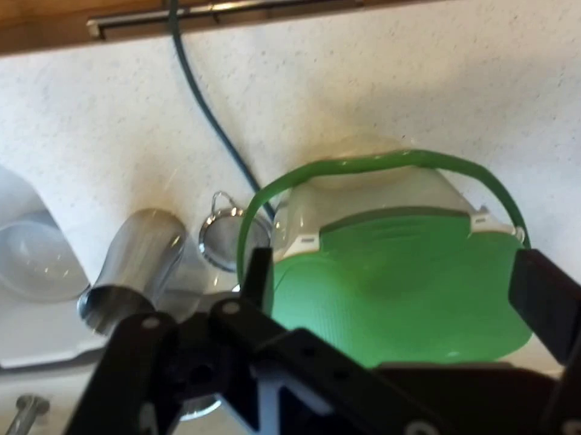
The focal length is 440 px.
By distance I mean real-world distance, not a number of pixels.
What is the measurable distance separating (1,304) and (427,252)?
0.796 metres

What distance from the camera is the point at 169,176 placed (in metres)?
0.561

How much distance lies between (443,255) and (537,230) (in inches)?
14.38

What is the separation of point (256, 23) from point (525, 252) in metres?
0.412

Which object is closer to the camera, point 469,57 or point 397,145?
point 469,57

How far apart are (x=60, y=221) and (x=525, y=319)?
23.09 inches

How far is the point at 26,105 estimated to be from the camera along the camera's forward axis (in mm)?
514

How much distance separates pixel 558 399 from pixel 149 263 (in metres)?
0.467

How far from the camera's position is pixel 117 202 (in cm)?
58.0

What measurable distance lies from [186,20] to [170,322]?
477 millimetres

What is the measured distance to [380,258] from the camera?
33.8 cm

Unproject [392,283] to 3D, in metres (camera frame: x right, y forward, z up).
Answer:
(0.081, 0.349, -0.052)

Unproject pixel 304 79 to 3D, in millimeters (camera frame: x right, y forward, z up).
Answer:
(16, 504, 157)

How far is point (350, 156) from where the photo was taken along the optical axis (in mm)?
552

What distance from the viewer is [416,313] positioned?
363 millimetres

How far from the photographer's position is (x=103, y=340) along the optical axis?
74.2 cm

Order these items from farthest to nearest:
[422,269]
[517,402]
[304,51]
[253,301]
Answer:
[304,51], [422,269], [253,301], [517,402]

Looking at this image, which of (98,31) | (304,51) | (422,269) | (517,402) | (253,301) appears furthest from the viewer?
(98,31)

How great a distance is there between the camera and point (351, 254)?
1.102 feet

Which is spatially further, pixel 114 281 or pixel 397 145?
pixel 397 145

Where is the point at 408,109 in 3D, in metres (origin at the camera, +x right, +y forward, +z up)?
(0.141, 0.524, 0.129)

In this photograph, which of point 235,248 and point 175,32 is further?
point 235,248

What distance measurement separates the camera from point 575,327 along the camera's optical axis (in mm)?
122
